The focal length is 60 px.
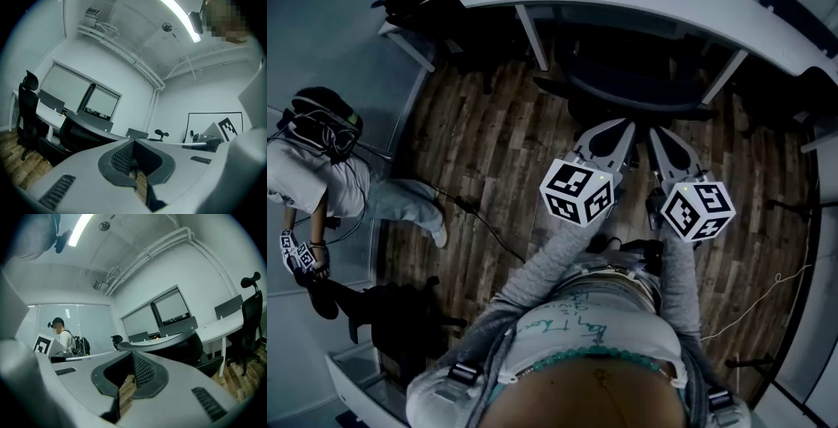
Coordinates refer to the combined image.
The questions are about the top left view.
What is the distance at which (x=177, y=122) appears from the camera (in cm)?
151.6

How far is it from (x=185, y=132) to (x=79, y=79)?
9.443 ft

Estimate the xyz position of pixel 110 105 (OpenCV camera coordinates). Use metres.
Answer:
(-0.611, -0.046, 1.619)

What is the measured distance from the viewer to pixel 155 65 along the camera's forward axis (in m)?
2.144

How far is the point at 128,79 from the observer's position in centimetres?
175.1

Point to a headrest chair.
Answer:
(27, 109)

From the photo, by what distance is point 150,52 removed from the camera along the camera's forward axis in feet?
5.596

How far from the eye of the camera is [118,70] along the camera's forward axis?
5.198ft

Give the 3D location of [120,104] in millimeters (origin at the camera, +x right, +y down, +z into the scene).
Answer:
(-320, -86, 1579)

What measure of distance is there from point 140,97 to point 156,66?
1470mm

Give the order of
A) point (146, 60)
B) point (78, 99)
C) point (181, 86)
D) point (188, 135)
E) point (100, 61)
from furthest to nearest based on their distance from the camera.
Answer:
point (146, 60) → point (181, 86) → point (100, 61) → point (78, 99) → point (188, 135)

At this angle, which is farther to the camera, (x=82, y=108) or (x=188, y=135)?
(x=82, y=108)

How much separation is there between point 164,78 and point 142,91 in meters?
0.958

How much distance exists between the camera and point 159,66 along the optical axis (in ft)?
6.953

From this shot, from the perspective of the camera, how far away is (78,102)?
1.175 m

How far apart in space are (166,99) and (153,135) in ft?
4.230

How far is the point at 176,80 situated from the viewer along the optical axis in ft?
6.723

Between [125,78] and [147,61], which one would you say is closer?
[125,78]
